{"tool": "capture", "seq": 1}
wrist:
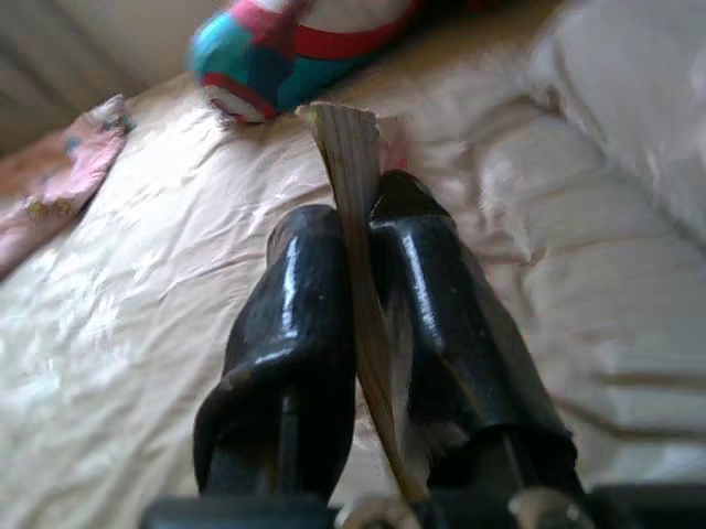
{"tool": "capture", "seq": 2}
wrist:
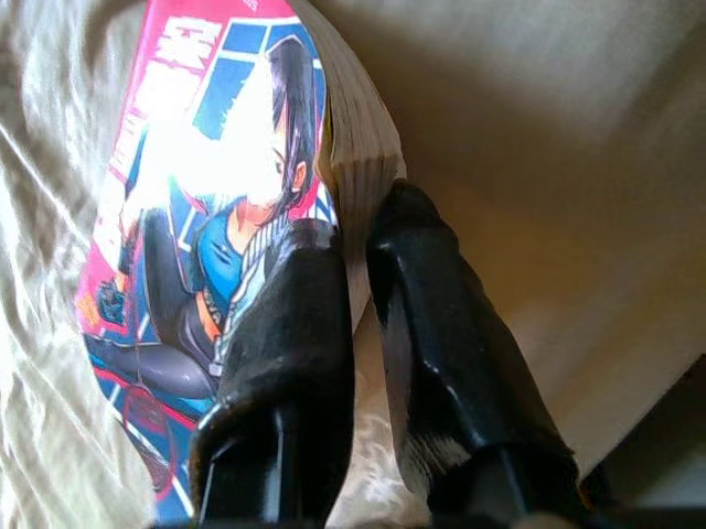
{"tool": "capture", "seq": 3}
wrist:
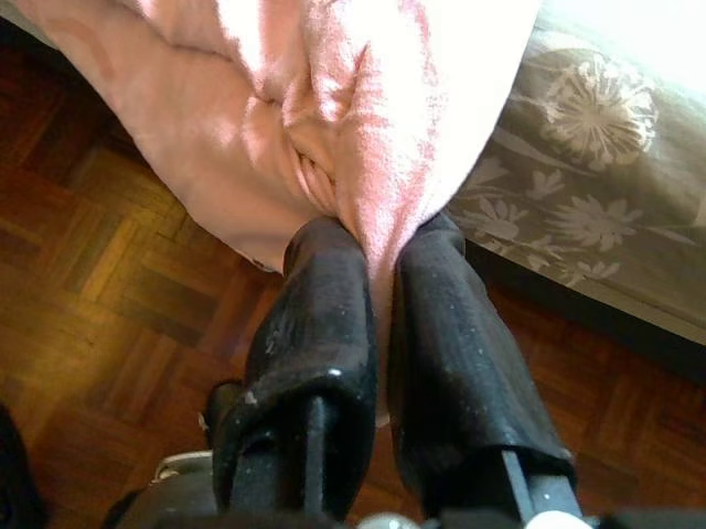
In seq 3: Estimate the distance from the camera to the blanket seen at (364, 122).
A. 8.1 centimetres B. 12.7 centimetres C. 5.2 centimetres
A
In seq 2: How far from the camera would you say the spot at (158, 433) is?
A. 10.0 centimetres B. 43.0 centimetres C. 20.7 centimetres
C
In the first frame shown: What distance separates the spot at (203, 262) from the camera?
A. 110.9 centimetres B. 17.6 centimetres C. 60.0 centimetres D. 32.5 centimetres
C
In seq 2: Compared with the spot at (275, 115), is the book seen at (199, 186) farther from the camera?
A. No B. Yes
B
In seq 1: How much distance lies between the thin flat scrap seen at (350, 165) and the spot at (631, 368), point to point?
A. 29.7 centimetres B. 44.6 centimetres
A
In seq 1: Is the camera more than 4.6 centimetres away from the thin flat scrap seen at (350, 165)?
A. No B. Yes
B
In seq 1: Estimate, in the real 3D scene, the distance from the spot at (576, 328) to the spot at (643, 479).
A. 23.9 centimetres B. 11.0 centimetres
B
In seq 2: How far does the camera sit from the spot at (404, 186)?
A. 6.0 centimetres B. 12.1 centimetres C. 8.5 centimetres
C
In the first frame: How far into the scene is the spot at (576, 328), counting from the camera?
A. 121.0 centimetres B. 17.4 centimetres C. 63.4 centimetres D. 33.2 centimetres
D
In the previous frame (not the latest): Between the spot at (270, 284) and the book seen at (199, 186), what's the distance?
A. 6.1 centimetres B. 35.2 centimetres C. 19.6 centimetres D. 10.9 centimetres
D
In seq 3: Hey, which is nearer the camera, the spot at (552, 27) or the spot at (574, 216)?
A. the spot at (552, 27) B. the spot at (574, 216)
A
